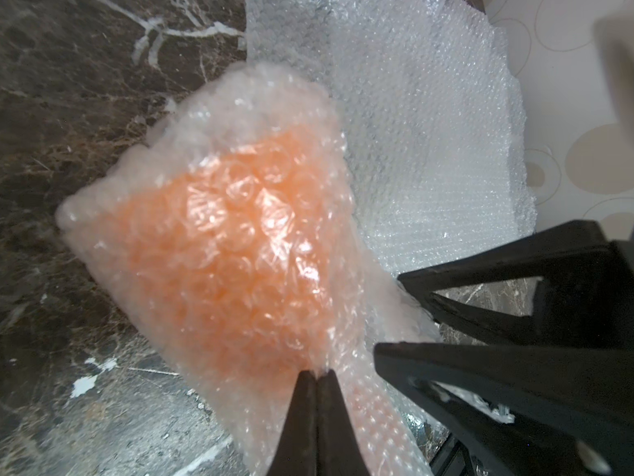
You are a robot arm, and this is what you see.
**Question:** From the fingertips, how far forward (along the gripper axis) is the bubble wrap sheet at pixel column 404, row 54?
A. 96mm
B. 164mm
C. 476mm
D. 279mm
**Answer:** D. 279mm

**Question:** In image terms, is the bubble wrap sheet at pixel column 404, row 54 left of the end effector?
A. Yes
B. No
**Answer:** B. No

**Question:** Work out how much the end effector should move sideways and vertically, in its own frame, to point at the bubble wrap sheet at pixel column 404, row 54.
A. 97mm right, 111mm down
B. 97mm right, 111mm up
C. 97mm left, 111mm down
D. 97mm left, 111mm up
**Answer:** B. 97mm right, 111mm up

